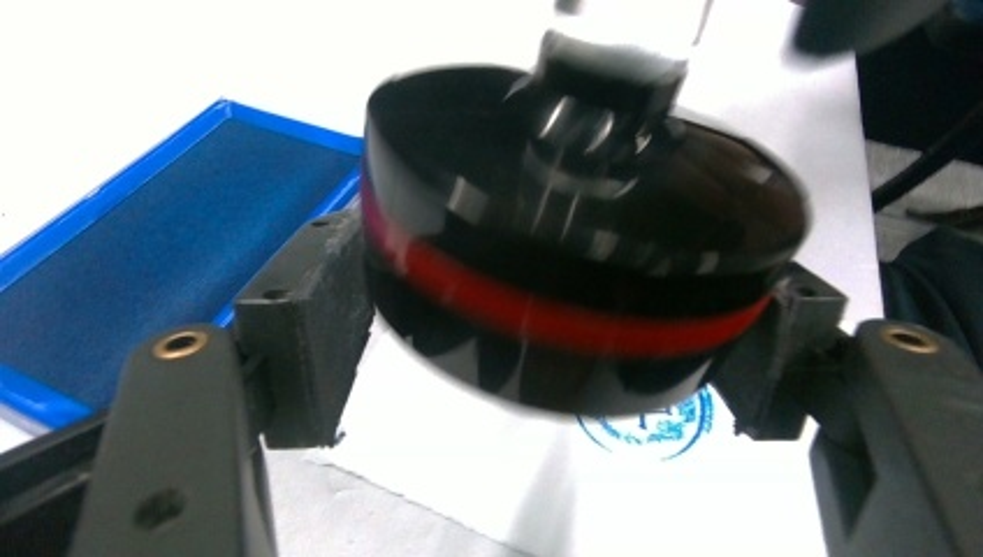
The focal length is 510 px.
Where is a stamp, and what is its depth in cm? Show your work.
Pixel: (664, 432)
Edge pixels: (597, 443), (713, 419)
Size in the image = sqrt((713 - 597)^2 + (443 - 419)^2) = 118 px
Real size: about 3.5 cm
Depth = focal length * real size / size in the image = 510 * 3.5 / 118 = 15.1 cm
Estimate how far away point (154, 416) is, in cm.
5.5
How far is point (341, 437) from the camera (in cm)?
14.3
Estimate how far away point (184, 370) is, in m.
0.062
